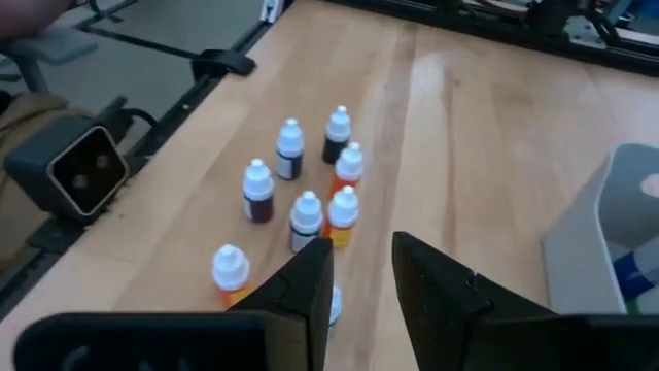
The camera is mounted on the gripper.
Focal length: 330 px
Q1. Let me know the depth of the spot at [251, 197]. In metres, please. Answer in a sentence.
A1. The distance from the camera to the spot at [251, 197] is 0.204m.

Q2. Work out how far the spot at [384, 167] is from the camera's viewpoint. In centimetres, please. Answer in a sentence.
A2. Along the camera's viewing axis, the spot at [384, 167] is 27.4cm out.

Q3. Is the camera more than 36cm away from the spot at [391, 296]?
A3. no

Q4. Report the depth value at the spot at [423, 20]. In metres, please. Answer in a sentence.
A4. In camera coordinates, the spot at [423, 20] has a depth of 0.480m.

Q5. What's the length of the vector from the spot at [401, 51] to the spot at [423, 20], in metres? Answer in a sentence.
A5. The distance from the spot at [401, 51] to the spot at [423, 20] is 0.104m.

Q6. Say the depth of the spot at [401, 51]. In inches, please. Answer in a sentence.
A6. From the lens, the spot at [401, 51] is about 16.5in away.

